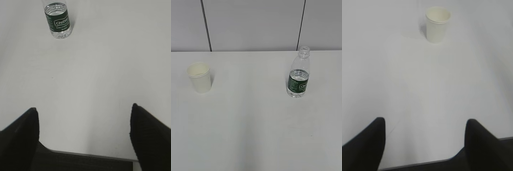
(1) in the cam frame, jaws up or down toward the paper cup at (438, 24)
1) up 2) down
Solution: 1
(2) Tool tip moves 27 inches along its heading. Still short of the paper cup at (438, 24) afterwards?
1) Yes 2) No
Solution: 2
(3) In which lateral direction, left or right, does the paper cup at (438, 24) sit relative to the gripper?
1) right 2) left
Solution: 1
